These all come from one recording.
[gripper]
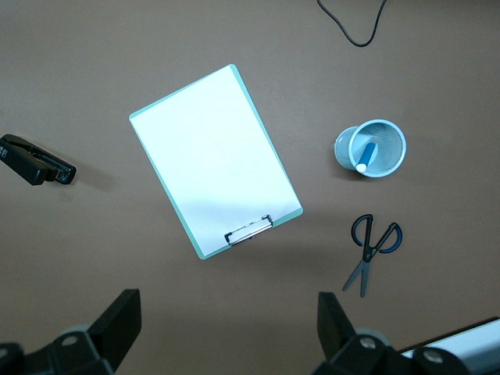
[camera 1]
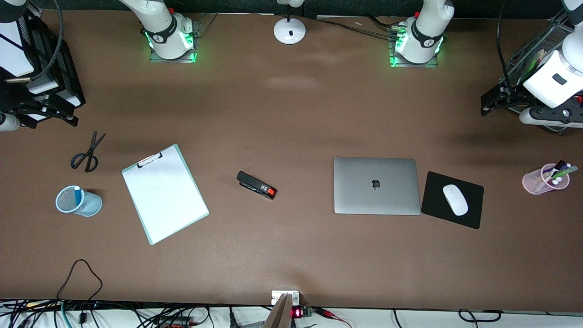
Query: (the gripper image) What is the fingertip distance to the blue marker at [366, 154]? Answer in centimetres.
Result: 39.9 cm
